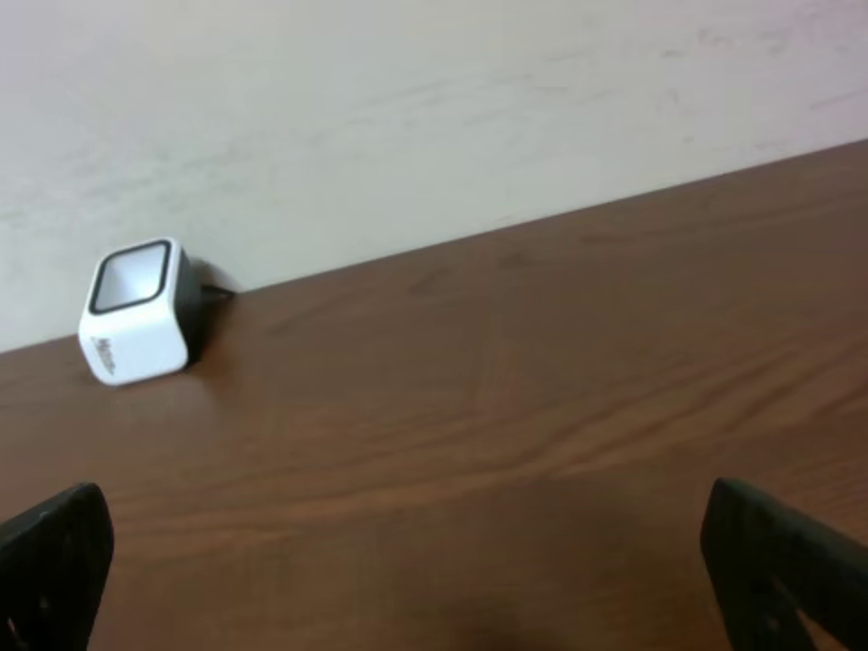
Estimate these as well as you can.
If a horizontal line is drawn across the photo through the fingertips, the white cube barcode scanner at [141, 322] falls above it.
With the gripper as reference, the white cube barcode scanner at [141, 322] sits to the left.
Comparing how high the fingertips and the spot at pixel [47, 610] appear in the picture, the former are higher.
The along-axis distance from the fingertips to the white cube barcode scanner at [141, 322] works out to 0.363 metres.
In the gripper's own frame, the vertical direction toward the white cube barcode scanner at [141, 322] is down.
